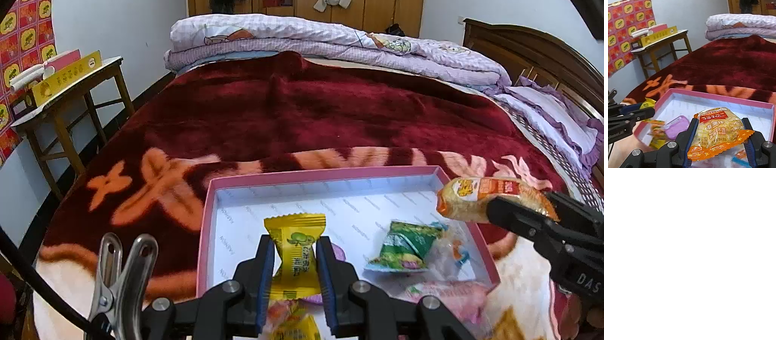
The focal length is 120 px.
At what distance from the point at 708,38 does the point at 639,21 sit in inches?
36.91

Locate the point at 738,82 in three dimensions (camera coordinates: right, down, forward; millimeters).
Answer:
(138, -4, 345)

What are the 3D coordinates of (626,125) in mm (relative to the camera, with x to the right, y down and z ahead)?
(-88, 51, 138)

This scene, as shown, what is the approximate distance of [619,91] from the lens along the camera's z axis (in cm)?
128.5

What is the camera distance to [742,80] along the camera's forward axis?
0.355 m

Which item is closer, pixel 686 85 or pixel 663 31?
pixel 686 85

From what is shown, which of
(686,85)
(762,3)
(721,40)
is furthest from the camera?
(762,3)

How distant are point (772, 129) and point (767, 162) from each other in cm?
14.8

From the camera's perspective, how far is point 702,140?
0.303 feet

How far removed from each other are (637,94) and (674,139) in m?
0.326

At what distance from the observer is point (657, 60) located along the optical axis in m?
1.654

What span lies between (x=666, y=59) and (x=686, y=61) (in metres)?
1.193

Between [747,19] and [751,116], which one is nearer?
[751,116]

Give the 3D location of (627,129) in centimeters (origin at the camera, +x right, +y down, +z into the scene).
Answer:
(-8.7, 5.6, 13.8)

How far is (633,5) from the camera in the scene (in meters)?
1.179

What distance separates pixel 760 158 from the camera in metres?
0.058

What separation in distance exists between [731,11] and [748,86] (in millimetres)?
3455

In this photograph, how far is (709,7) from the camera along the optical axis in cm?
232.8

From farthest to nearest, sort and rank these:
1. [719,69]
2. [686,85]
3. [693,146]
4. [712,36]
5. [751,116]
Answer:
[712,36] > [719,69] > [686,85] > [751,116] > [693,146]

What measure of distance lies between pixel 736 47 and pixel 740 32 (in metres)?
0.353

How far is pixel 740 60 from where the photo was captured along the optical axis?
477 millimetres

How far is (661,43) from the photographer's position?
1229 mm
